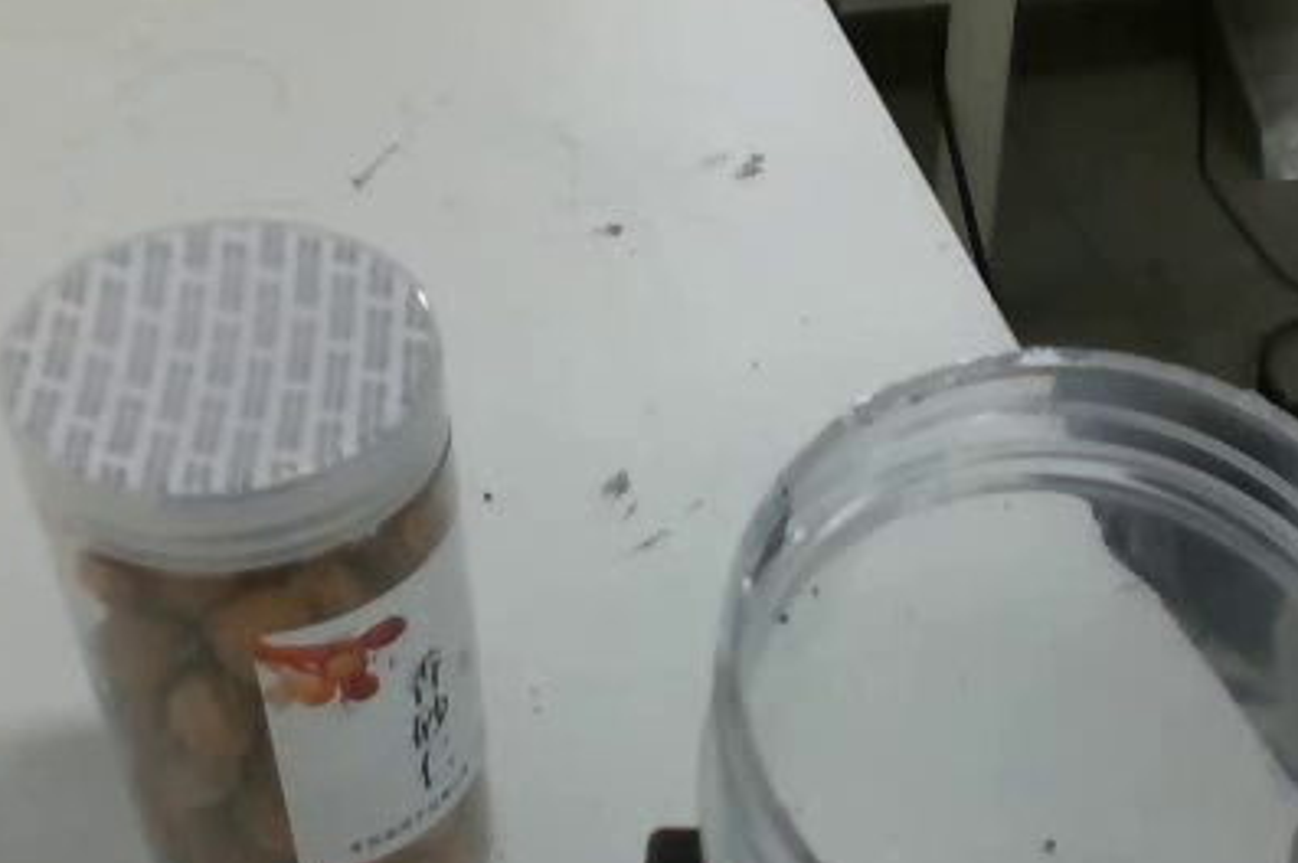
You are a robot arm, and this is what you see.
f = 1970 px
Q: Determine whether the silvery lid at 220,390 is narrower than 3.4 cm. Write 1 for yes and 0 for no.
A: 0
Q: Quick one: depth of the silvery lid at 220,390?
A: Around 28.6 cm.
